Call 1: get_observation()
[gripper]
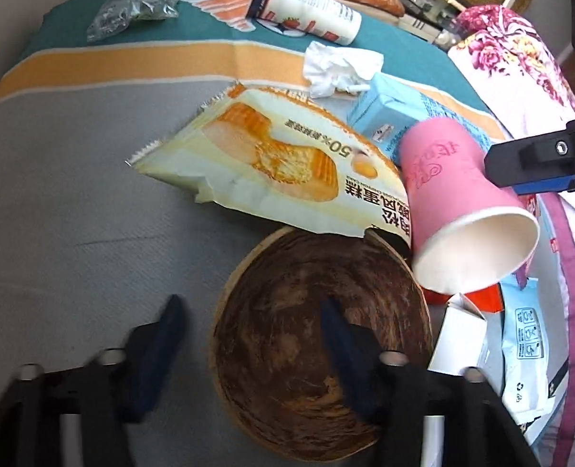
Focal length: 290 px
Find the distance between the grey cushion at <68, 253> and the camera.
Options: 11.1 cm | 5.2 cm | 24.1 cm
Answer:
11.1 cm
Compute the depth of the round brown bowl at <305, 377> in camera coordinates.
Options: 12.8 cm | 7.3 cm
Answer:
12.8 cm
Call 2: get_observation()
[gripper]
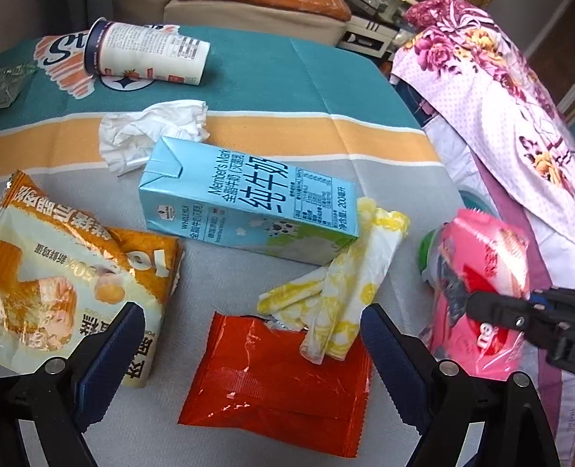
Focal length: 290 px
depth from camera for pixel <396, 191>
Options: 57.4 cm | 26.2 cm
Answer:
26.2 cm
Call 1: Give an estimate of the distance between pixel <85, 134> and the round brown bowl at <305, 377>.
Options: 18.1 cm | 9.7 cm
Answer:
18.1 cm
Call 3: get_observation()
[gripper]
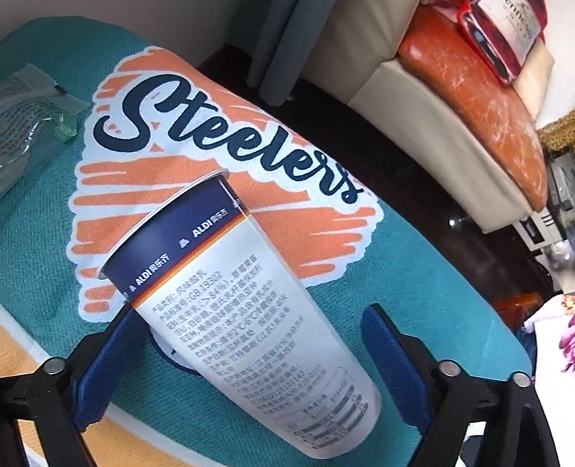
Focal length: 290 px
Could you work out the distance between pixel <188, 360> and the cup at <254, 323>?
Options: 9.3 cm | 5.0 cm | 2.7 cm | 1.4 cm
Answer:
2.7 cm
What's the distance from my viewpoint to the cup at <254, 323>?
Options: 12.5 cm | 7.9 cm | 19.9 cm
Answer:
7.9 cm
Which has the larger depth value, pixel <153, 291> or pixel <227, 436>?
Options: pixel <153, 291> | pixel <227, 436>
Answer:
pixel <227, 436>
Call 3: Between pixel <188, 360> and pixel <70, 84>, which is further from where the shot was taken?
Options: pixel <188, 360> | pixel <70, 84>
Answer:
pixel <70, 84>
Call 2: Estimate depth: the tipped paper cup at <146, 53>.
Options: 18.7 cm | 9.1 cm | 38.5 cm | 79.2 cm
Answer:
18.7 cm
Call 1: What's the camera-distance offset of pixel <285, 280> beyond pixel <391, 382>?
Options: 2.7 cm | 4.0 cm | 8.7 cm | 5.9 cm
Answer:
5.9 cm
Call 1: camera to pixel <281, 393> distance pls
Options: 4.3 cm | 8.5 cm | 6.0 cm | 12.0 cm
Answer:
12.0 cm
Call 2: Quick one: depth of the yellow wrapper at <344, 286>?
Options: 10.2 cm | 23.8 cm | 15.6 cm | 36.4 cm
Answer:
15.6 cm
